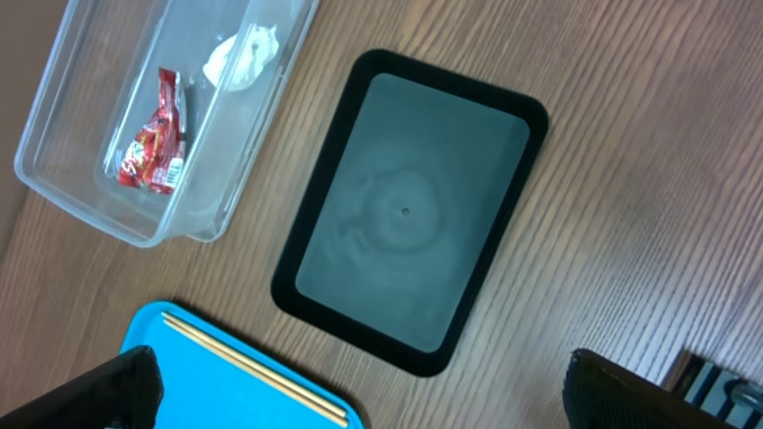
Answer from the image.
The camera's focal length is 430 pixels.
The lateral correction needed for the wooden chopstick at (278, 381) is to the left.
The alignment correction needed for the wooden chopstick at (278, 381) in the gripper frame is 3.6in left and 11.1in down.
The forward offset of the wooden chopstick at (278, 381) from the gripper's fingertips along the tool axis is 10.6in.
